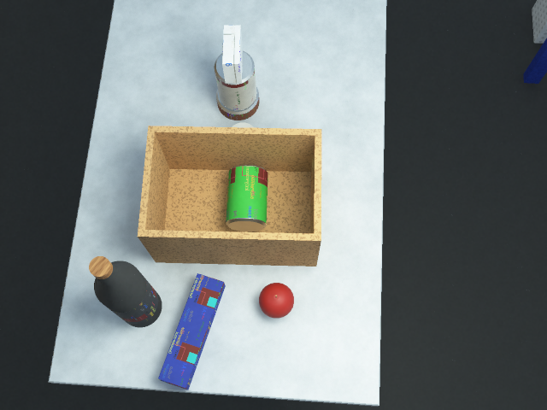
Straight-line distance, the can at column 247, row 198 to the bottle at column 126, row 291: 0.30 m.
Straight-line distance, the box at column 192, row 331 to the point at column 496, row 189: 1.29 m.
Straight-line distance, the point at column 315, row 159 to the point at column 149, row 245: 0.32 m.
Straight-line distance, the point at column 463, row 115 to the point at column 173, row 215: 1.26 m.
